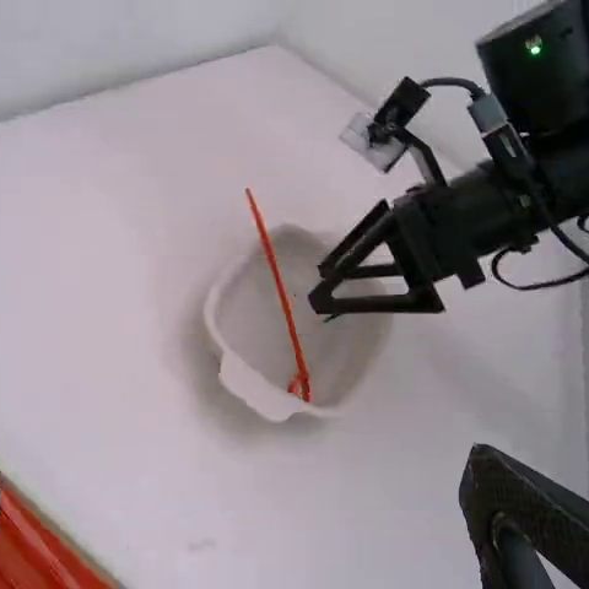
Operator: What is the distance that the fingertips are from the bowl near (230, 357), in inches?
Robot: Roughly 9.5 inches
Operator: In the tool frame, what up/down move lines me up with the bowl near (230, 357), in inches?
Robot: 4.4 inches down
